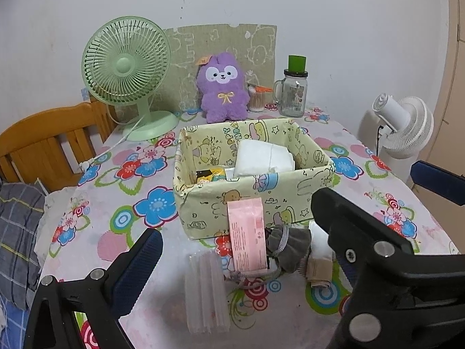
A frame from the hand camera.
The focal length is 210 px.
**Is the pink packet too wide for a parallel gripper with a 2 cm stroke?
A: Yes B: No**
A: Yes

**The purple plush stays put; to reach it, must the pink packet move farther from the camera or closer to it?
A: farther B: closer**
A: farther

**Horizontally, relative to the green desk fan, is the pink packet left or right in the picture?
A: right B: left**
A: right

**Is the white folded cloth near [266, 157] a place that the purple plush reaches by moving closer to the camera or farther from the camera?
A: closer B: farther**
A: closer

**To place the green lid at the green desk fan, which direction across the image would it travel, left or right?
A: right B: left**
B: left

**From the viewpoint of the camera, is the purple plush to the right or left of the green desk fan?
A: right B: left**
A: right

**In the camera's frame, what displacement brings the yellow patterned fabric box near [206, 208] to where the green lid near [297, 64] is? Give left/right, up/down and forward/back.
A: right by 18.6 cm / down by 34.0 cm / forward by 29.4 cm B: right by 18.6 cm / up by 34.0 cm / forward by 29.4 cm C: left by 18.6 cm / up by 34.0 cm / forward by 29.4 cm D: left by 18.6 cm / down by 34.0 cm / forward by 29.4 cm**
B: right by 18.6 cm / up by 34.0 cm / forward by 29.4 cm

